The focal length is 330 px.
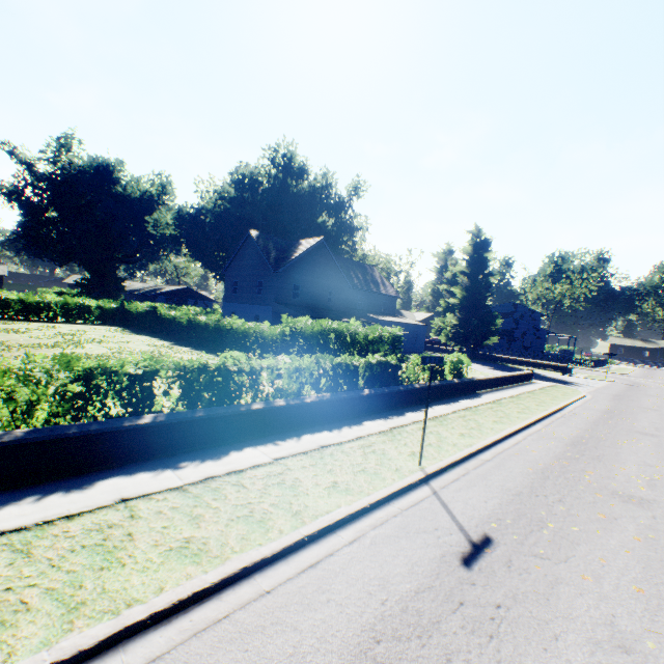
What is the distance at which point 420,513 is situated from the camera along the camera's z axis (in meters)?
5.57

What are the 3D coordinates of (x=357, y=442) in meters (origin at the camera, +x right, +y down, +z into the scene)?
(0.62, 2.71, 8.15)

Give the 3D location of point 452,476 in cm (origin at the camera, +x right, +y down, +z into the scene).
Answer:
(258, 309, 710)

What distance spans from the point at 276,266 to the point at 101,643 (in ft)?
100

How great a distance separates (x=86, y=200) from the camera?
57969 mm

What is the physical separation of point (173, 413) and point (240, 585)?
12.4 ft

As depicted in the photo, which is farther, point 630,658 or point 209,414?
point 209,414

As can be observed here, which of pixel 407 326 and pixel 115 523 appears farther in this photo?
pixel 407 326

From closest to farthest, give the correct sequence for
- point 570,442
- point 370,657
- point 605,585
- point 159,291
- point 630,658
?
point 370,657
point 630,658
point 605,585
point 570,442
point 159,291

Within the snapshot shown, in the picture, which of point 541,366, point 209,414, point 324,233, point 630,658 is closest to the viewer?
point 630,658

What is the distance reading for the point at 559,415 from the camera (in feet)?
46.7

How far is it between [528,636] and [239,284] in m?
36.2

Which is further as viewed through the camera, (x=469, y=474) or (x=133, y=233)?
(x=133, y=233)

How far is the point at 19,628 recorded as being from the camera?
9.45 feet

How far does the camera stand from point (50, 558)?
3652 mm

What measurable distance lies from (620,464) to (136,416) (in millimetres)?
11952

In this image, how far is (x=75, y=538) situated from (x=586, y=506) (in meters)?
8.38

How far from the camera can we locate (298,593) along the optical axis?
369 centimetres

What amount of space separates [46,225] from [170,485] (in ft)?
235

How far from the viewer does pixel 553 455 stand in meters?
9.06

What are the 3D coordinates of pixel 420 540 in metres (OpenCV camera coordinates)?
(1.30, 3.04, 4.86)

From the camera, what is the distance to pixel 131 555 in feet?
12.5

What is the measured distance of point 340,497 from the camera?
5559 mm
